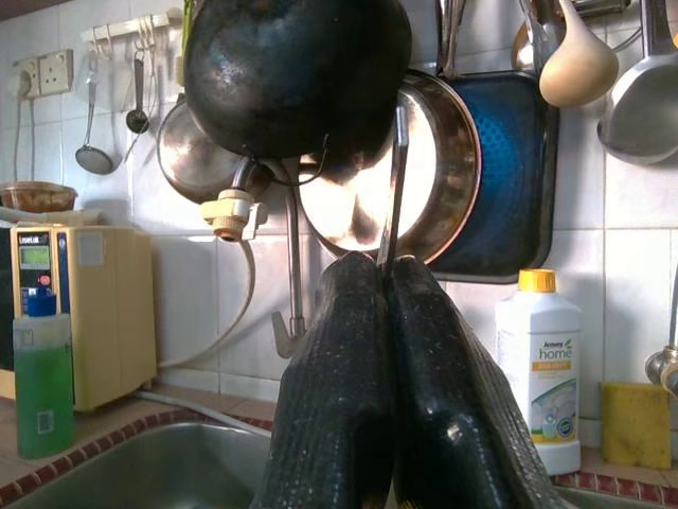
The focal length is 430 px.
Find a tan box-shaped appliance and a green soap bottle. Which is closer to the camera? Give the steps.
Tan box-shaped appliance: pixel (97, 269), depth: about 63.4 cm
Green soap bottle: pixel (43, 361), depth: about 52.4 cm
Depths: 52.4 < 63.4
Answer: green soap bottle
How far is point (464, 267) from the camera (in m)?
0.548
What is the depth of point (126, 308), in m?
0.687
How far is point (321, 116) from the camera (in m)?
0.494
